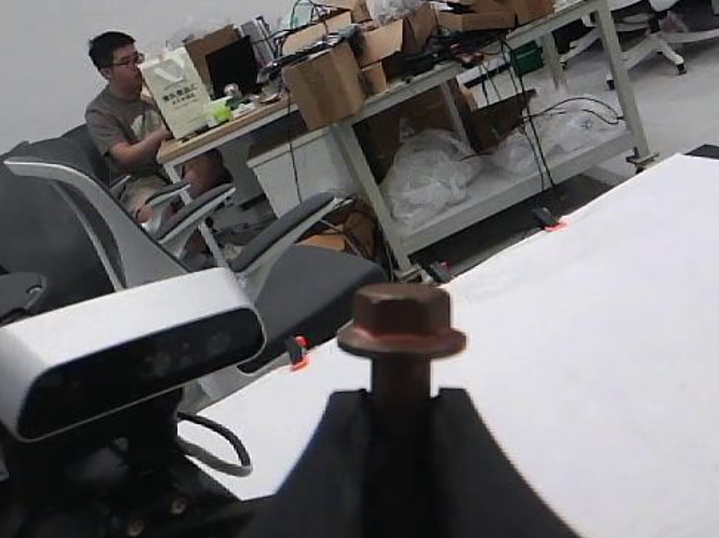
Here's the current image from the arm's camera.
Along the camera's viewing axis, the spot at x=666, y=114 is 2.8 meters out.
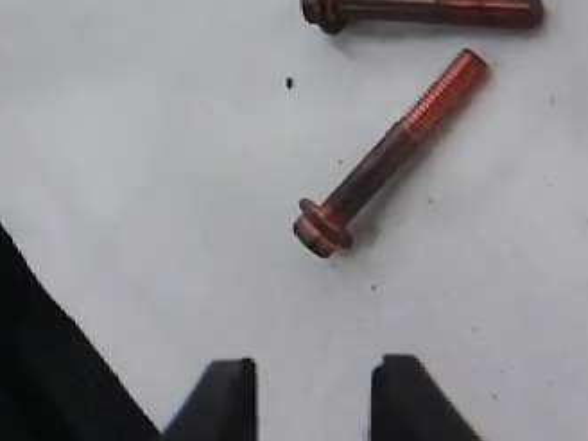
Along the camera's viewing axis, the spot at x=47, y=425 is 0.3 meters out.
